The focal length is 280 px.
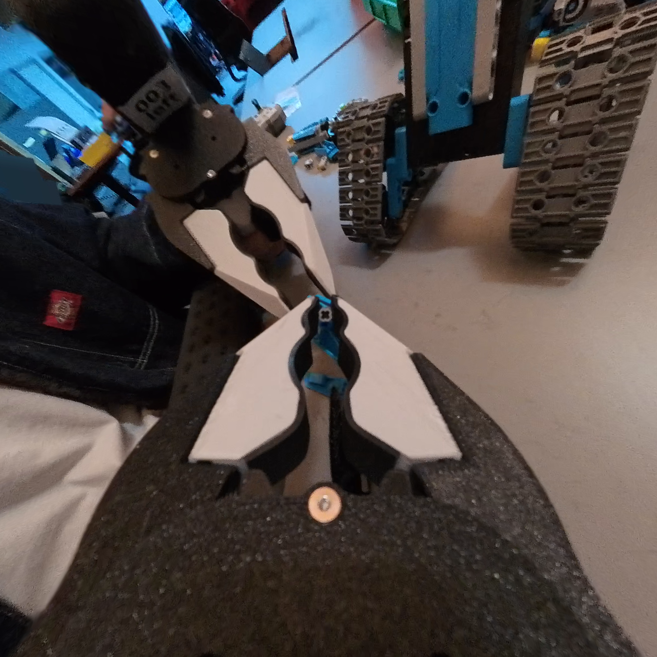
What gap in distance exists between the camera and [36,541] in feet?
0.681

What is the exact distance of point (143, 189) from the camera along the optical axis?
3351 mm

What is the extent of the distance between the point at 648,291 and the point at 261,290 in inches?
7.69

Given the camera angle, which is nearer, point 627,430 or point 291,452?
point 291,452

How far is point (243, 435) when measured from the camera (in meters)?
0.068

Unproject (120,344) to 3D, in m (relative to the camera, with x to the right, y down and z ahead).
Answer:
(-0.218, 0.017, 0.289)

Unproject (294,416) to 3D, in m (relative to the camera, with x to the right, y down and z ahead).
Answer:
(-0.009, 0.023, 0.073)

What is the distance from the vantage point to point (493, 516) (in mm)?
53

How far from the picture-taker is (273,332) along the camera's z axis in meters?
0.105

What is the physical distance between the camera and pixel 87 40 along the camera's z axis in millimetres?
118

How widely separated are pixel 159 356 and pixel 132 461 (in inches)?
11.72

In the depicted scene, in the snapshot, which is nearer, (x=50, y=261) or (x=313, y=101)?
(x=50, y=261)

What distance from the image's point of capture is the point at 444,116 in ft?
0.497

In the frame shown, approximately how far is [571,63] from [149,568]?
211 mm

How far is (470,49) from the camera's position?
132mm

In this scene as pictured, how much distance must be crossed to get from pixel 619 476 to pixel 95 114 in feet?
21.517

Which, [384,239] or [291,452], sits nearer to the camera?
[291,452]

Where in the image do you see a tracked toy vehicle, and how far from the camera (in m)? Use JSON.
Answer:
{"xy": [554, 149], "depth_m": 0.129}
